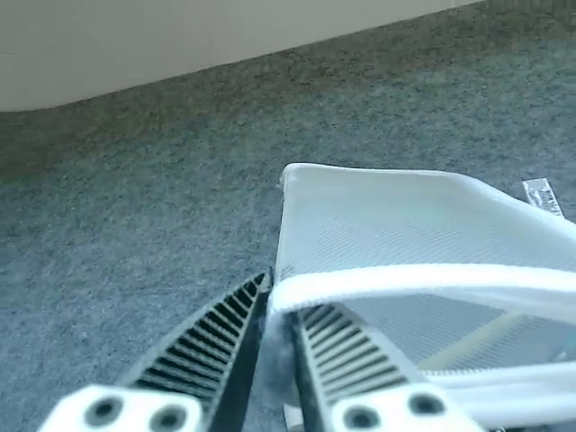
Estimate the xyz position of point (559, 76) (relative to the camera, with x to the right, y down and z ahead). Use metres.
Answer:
(0.230, -0.118, 0.344)

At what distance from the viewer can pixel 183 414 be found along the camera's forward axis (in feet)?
0.240

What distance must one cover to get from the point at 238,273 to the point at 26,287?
0.615 ft

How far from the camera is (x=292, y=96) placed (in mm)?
417

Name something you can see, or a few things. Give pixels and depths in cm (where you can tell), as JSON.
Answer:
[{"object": "pouch", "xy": [396, 220]}, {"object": "grey carpet", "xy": [136, 207], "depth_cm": 36.9}]

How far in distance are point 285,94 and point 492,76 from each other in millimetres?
194

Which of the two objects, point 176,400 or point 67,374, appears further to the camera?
point 67,374

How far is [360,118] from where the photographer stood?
14.63 inches

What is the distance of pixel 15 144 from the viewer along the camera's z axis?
0.487 meters

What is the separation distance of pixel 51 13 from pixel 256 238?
0.348 m

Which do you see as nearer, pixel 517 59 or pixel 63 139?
pixel 517 59

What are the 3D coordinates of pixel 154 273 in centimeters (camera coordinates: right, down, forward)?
(-10.4, 4.4, 31.6)

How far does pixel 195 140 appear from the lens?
40.9cm

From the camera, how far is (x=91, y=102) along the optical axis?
0.507m

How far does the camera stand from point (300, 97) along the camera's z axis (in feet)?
1.355

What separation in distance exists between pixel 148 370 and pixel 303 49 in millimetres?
445

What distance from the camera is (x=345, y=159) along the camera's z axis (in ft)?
1.127

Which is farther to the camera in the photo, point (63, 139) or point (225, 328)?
point (63, 139)
